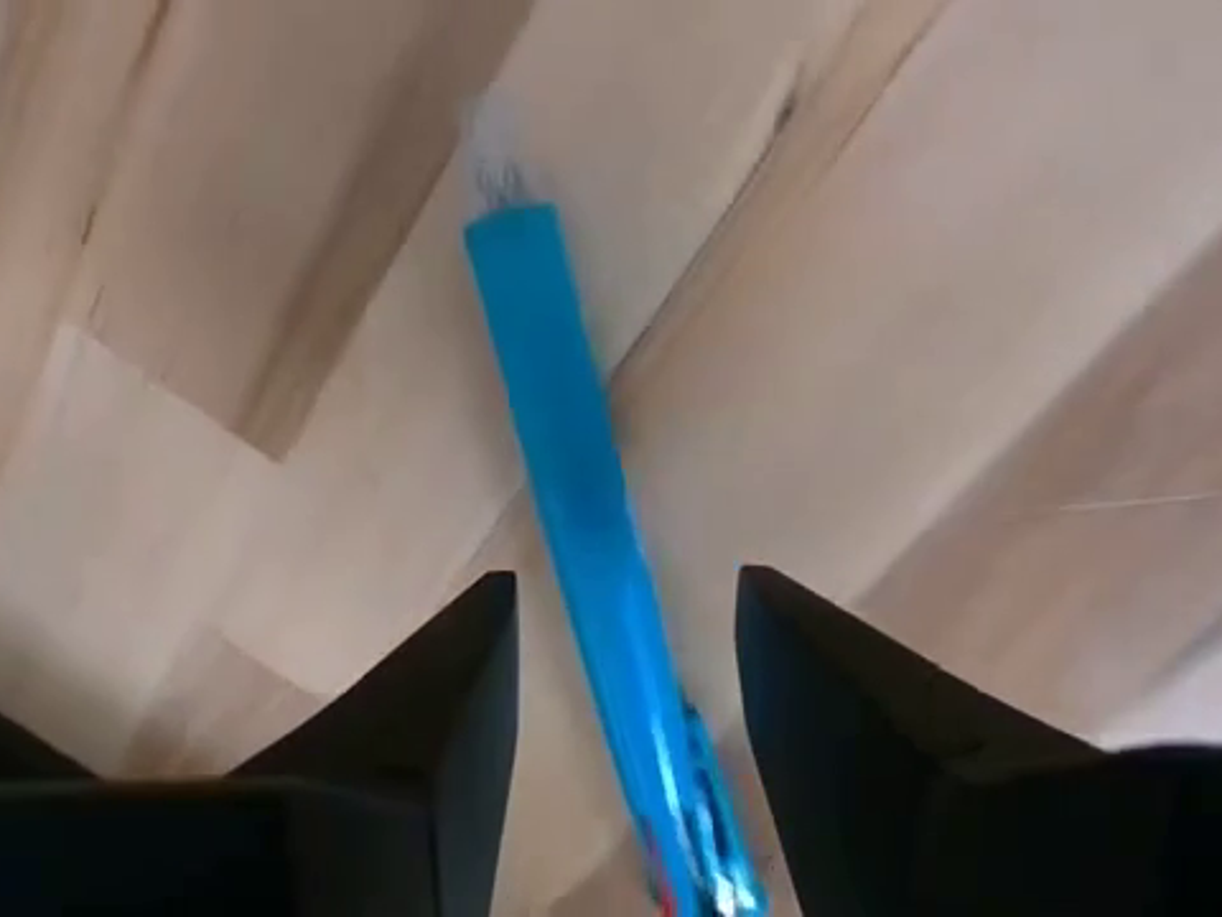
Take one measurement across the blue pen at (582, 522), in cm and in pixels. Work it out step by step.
Real size: about 1.4 cm
Endpoints: (542, 535), (632, 507)
Size in pixels = sqrt((632 - 542)^2 + (535 - 507)^2) = 94 px
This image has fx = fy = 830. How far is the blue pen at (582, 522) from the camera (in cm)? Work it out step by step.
Distance from the camera = focal length * real size / size in pixels = 830 * 1.4 / 94 = 12.4 cm
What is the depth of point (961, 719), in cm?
6.4
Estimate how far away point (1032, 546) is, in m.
0.121
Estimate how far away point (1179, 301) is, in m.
0.107
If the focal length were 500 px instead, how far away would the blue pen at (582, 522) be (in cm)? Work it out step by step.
Distance from the camera = focal length * real size / size in pixels = 500 * 1.4 / 94 = 7.4 cm
